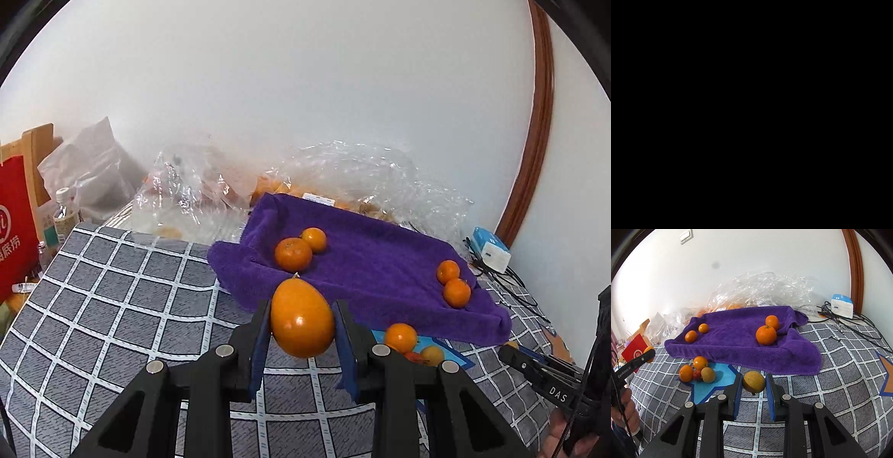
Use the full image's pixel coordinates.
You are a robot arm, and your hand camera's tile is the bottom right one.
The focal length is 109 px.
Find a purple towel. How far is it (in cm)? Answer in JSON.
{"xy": [734, 341], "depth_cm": 25.6}
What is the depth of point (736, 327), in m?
0.312
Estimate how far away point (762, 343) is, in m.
0.215
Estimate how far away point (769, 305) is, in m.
0.341
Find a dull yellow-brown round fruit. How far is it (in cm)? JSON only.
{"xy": [754, 381], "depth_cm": 10.6}
